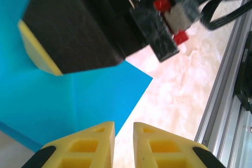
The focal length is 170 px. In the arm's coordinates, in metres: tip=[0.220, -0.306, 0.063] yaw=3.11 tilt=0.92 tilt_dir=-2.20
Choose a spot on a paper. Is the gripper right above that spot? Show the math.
Paper: pixel (88, 97)
Spot straight below the gripper: (87, 124)
Gap right in the image ≈ -0.001 m
Gap up in the image ≈ 0.022 m
Image right, in the arm's axes = (cos(yaw), sin(yaw)) = (cos(3.11), sin(3.11)) = (-1.000, 0.032)
Image up, in the arm's axes = (-sin(yaw), cos(yaw)) = (-0.032, -1.000)
Move = gap right × image right + gap up × image up = -0.001 × (-1.000, 0.032) + 0.022 × (-0.032, -1.000) = (0.000, -0.022) m
Goal = tip + move = (0.220, -0.306) + (0.000, -0.022) = (0.220, -0.328) m
Length of the move = √(0.000² + (-0.022)²) = 0.022 m
Lined up (within 0.02 m)? 0.022 ≥ 0.02, so no
